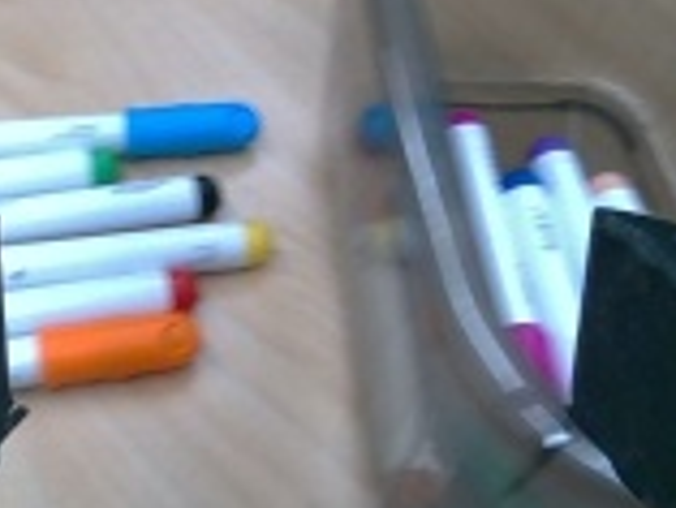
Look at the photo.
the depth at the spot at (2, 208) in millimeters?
281
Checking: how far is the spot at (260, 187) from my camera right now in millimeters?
323
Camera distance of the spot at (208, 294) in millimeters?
296
